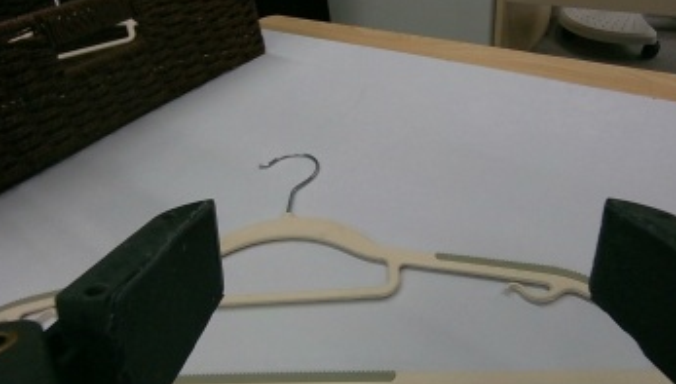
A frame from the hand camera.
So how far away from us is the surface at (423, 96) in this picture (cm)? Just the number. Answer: 40.5
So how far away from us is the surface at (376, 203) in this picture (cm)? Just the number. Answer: 30.0
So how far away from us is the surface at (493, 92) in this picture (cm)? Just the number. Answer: 39.0
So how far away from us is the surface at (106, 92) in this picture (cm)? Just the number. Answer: 42.4
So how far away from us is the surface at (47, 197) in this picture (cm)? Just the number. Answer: 37.6
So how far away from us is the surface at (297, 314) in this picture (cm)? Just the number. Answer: 24.0
